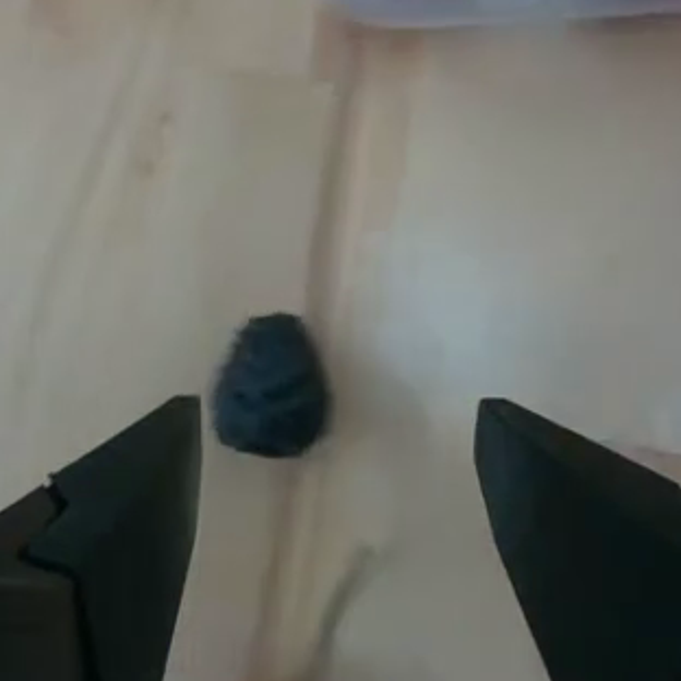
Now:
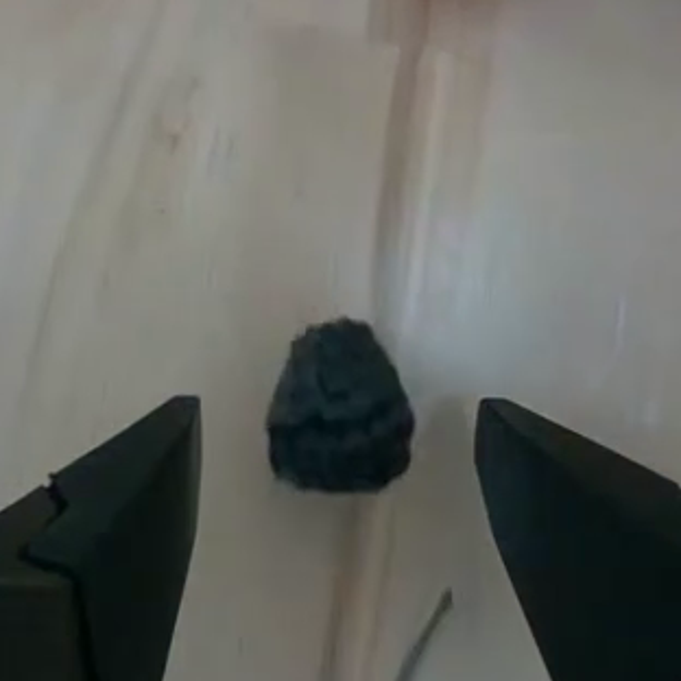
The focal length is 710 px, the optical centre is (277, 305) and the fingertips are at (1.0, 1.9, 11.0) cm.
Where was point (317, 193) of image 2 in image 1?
[264, 210]
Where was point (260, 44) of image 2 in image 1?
[220, 85]
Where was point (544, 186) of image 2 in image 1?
[456, 204]
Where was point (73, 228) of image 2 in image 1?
[63, 239]
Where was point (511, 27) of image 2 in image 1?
[430, 75]
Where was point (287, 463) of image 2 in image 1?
[227, 431]
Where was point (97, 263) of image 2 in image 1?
[82, 268]
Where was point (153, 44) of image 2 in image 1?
[132, 88]
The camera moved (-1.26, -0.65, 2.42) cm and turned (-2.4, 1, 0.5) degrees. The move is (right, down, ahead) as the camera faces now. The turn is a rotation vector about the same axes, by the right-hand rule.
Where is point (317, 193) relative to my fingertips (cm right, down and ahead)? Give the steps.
Match in image 1: (264, 210)
Lens distortion: small
Corrected for the turn = (264, 210) rotated by (2.4, -1, -0.5) degrees = (251, 180)
Disparity in x = 251 - 317 = -66 px
Pixels from centre = 251 - 277 = -26 px
Depth = (focal length * move right - pixels from centre * move ahead) / disparity = (710 * (-1.26) - (-26) * 2.42) / (-66) = (-894.6 - (-62.92)) / (-66) = -831.68 / (-66) = 12.6 cm
Right of the camera = (x - centre x) * depth / focal length = (317 - 277) * 12.6 / 710 = 0.7 cm
Down from the camera = (y - centre y) * depth / focal length = (193 - 305) * 12.6 / 710 = -2.0 cm
Offset = (right, down, depth) - fingertips = (0.7, -2.0, 12.6) - (1.0, 1.9, 11.0) = (-0.3, -3.9, 1.6) cm
Between the fingers? no
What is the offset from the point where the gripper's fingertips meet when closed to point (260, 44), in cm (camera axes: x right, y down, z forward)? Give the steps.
Match in image 1: (220, 85)
Lens distortion: small
Corrected for the turn = (220, 85) rotated by (2.4, -1, -0.5) degrees = (205, 52)
Disparity in x = 205 - 260 = -55 px
Pixels from centre = 205 - 277 = -72 px
Depth = (focal length * move right - pixels from centre * move ahead) / disparity = (710 * (-1.26) - (-72) * 2.42) / (-55) = (-894.6 - (-174.24)) / (-55) = -720.36 / (-55) = 13.1 cm
Right of the camera = (x - centre x) * depth / focal length = (260 - 277) * 13.1 / 710 = -0.3 cm
Down from the camera = (y - centre y) * depth / focal length = (44 - 305) * 13.1 / 710 = -4.8 cm
Offset = (right, down, depth) - fingertips = (-0.3, -4.8, 13.1) - (1.0, 1.9, 11.0) = (-1.3, -6.7, 2.1) cm
Between the fingers? no
